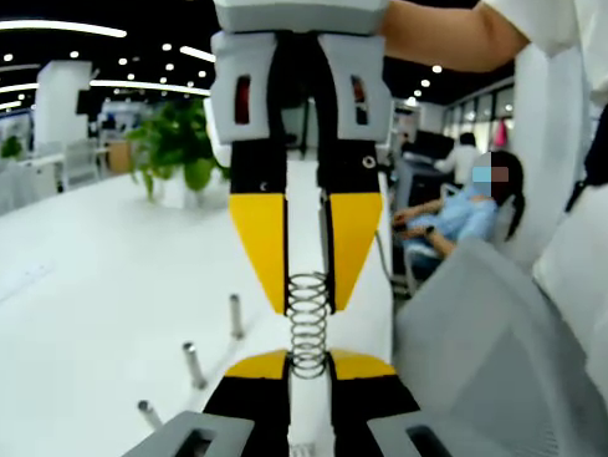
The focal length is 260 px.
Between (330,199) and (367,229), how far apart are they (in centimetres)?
1.8

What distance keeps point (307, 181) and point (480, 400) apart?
42.92 inches

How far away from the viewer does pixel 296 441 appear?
0.17 meters

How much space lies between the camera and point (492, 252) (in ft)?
0.78

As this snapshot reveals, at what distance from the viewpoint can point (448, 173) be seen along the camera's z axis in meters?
2.32

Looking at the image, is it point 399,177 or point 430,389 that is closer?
point 430,389

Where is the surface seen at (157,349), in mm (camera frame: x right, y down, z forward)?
(-167, 138, 246)

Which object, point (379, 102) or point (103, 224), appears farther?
point (103, 224)

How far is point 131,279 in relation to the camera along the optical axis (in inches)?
13.95

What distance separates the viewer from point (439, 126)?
5.43 meters

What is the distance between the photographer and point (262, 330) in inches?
12.06

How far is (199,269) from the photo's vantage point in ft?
1.37

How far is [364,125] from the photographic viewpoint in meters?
0.10

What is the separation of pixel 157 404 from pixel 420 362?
0.917ft

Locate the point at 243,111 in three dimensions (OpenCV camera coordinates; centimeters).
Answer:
(-2.6, -5.0, 10.3)

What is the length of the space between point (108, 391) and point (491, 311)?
1.269 ft

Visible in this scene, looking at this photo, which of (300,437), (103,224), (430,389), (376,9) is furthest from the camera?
(103,224)

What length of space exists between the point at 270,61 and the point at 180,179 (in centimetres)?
63.0

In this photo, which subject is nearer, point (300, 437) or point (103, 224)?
point (300, 437)

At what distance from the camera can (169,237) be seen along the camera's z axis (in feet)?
1.68

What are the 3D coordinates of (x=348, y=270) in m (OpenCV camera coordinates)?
(0.017, 0.016, 0.100)

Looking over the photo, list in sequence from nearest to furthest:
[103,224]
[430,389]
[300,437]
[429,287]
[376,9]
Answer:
[376,9] → [300,437] → [430,389] → [429,287] → [103,224]

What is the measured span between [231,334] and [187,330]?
0.187 feet
